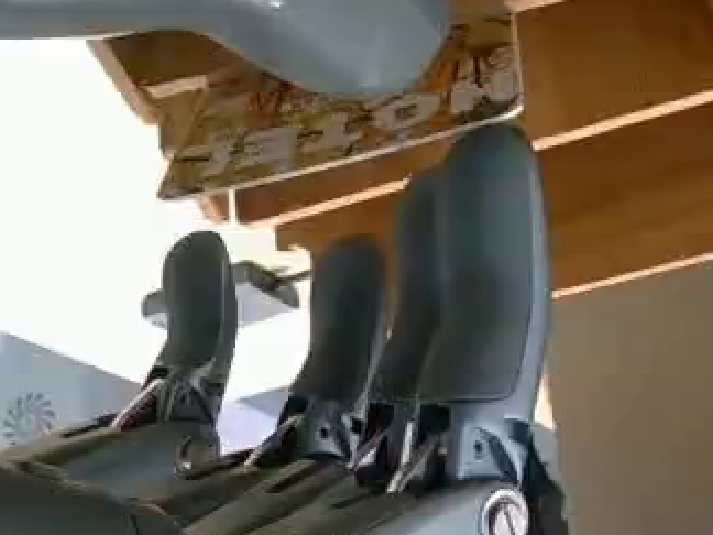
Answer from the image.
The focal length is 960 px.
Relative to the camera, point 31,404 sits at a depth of 57.9 inches.
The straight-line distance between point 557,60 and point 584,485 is 7.0 inches.
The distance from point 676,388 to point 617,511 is 1.9 inches.
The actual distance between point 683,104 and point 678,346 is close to 7.0 inches.
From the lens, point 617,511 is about 11.9 inches away.
